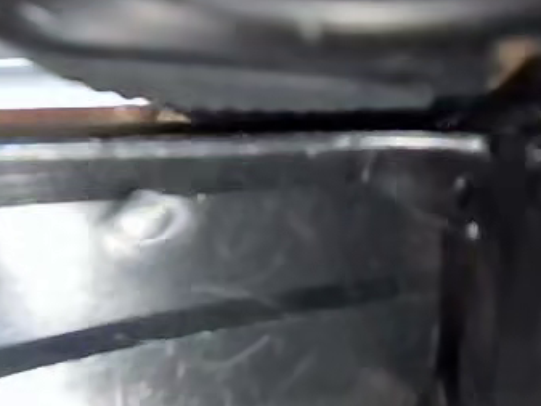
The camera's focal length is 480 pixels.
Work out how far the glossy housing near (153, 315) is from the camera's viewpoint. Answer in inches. 2.6 inches
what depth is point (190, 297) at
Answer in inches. 2.6 inches
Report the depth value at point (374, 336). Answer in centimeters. 7.3 centimeters
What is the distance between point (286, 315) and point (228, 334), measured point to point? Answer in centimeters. 1.3 centimeters
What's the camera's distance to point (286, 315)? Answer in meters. 0.079 meters
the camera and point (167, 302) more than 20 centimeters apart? no
